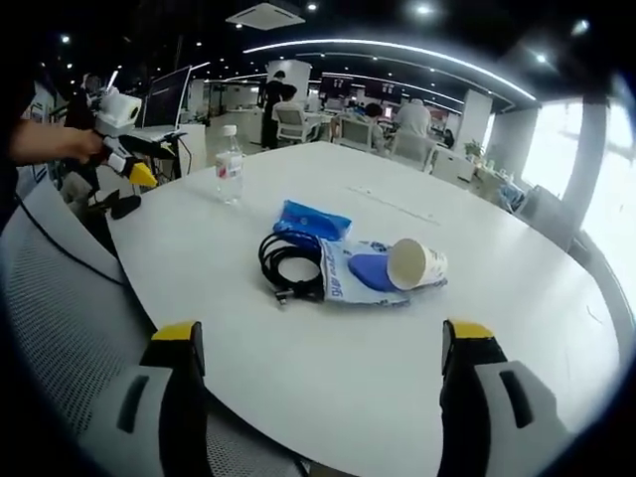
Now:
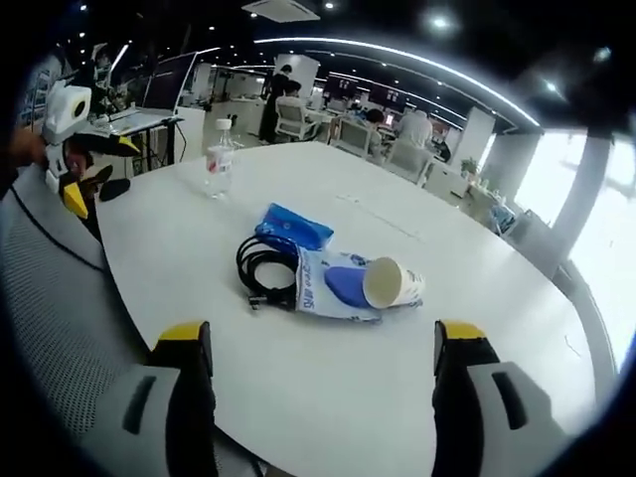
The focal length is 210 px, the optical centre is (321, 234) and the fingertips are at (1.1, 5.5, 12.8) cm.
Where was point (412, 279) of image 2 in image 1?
[435, 258]
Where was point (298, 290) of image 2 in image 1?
[325, 280]
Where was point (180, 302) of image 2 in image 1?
[203, 304]
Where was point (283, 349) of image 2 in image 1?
[315, 339]
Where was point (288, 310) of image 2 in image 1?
[316, 301]
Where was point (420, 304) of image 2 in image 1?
[445, 283]
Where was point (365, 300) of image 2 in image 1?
[390, 283]
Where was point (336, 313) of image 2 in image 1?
[364, 299]
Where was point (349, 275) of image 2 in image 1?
[372, 261]
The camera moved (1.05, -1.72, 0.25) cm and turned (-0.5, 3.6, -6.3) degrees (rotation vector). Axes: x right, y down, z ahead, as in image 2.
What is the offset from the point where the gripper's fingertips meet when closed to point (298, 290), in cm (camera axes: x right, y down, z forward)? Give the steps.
Same point in image 1: (325, 280)
Lens distortion: too large to triangulate
Depth by eye ≈ 25.7 cm
Right of the camera ≈ -2.9 cm
Down from the camera ≈ 7.1 cm
From the fingertips = (right, down, depth) - fingertips = (-2.9, 7.1, 25.7) - (1.1, 5.5, 12.8) = (-4.0, 1.6, 12.9) cm
Between the fingers? no
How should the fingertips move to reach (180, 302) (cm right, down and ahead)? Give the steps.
Same point in image 1: (203, 304)
Lens distortion: too large to triangulate
Depth by eye ≈ 21.9 cm
Right of the camera ≈ -18.5 cm
Down from the camera ≈ 9.0 cm
From the fingertips = (right, down, depth) - fingertips = (-18.5, 9.0, 21.9) - (1.1, 5.5, 12.8) = (-19.6, 3.5, 9.1) cm
Between the fingers? no
